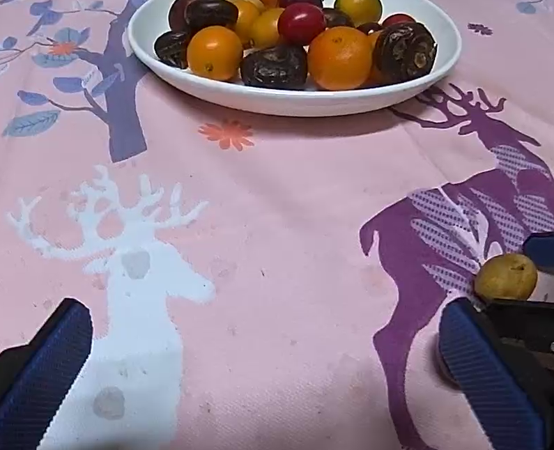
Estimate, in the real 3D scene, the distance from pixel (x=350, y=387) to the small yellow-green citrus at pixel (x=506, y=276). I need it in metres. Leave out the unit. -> 0.08
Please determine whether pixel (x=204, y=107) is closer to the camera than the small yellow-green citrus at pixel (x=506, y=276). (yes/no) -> No
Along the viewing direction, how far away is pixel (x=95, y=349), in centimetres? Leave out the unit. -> 16
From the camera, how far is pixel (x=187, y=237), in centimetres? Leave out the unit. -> 20
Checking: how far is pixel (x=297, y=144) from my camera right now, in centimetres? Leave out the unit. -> 24
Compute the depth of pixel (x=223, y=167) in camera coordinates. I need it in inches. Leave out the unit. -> 9
